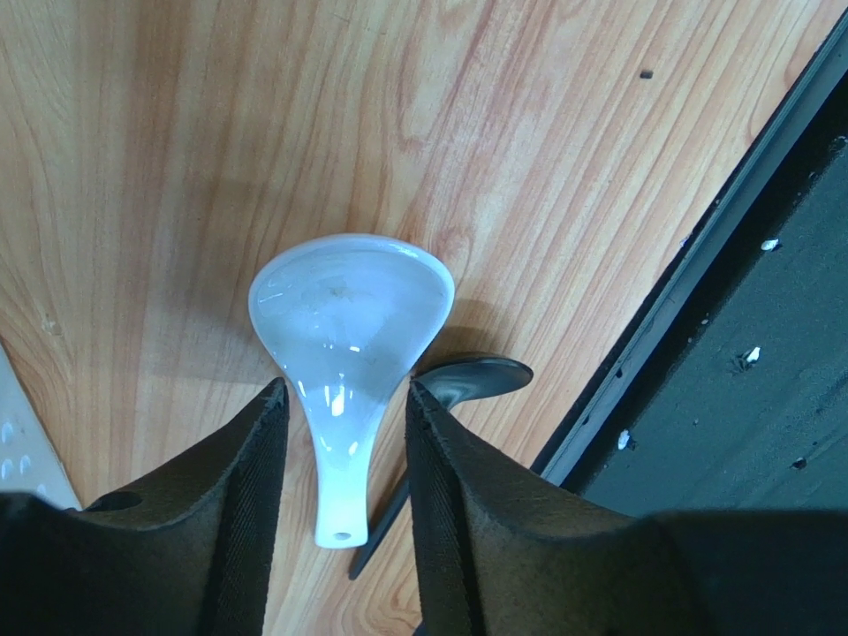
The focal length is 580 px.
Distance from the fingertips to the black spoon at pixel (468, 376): 3.3 centimeters.
